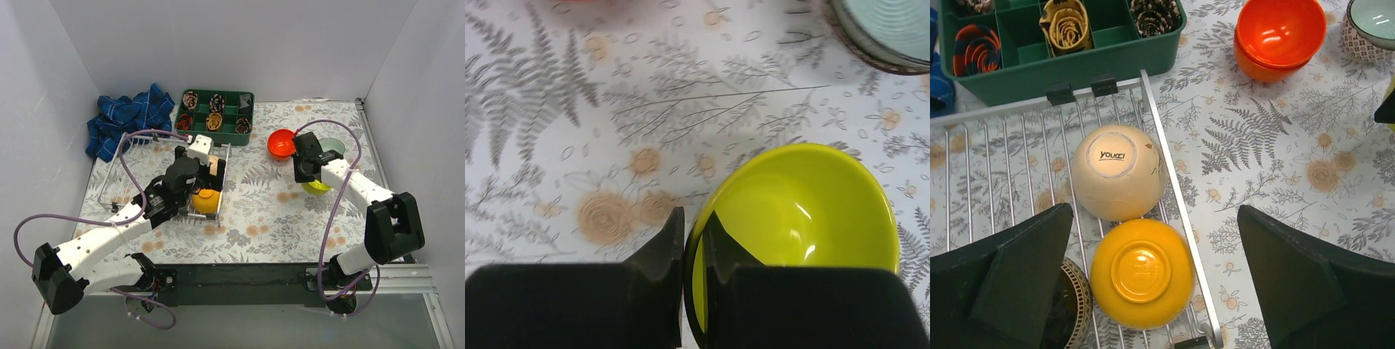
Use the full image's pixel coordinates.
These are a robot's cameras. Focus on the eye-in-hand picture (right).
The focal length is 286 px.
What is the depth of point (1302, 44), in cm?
37.9
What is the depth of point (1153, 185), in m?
0.292
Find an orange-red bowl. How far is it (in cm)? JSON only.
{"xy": [1257, 67], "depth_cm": 37.5}
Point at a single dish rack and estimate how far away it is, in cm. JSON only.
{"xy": [1164, 145], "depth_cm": 29.1}
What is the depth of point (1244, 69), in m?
0.402
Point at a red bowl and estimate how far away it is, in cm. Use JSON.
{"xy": [1280, 30], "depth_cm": 39.4}
